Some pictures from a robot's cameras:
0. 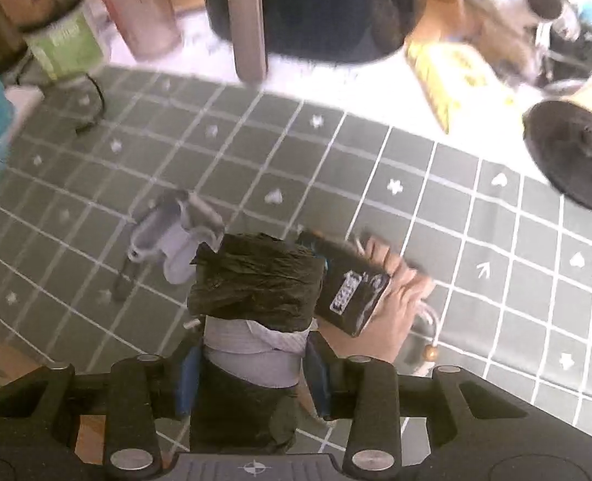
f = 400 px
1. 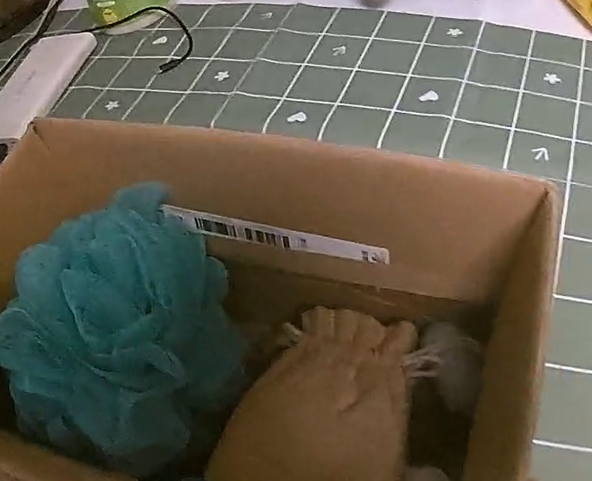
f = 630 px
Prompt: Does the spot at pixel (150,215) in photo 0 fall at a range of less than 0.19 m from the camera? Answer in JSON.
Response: {"value": false}

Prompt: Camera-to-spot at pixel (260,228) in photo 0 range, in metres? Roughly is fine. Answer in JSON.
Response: {"value_m": 0.35}

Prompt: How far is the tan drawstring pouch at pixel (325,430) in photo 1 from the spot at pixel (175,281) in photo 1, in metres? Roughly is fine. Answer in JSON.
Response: {"value_m": 0.10}

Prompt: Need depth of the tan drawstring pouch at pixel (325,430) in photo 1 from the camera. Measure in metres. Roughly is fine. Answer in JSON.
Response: {"value_m": 0.30}

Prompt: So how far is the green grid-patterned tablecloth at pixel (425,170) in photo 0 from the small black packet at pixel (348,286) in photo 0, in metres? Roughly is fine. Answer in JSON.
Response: {"value_m": 0.16}

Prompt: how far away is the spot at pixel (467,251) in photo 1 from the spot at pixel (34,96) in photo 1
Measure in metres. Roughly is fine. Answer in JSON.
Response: {"value_m": 0.50}

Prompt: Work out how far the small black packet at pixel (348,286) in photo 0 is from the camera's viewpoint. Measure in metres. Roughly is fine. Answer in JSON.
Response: {"value_m": 0.29}

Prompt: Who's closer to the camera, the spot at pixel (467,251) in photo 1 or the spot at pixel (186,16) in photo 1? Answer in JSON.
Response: {"value": "spot at pixel (467,251) in photo 1"}

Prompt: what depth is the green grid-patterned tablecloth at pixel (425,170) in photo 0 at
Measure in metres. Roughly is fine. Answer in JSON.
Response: {"value_m": 0.37}

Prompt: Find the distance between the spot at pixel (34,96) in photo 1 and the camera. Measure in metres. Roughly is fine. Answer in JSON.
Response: {"value_m": 0.60}

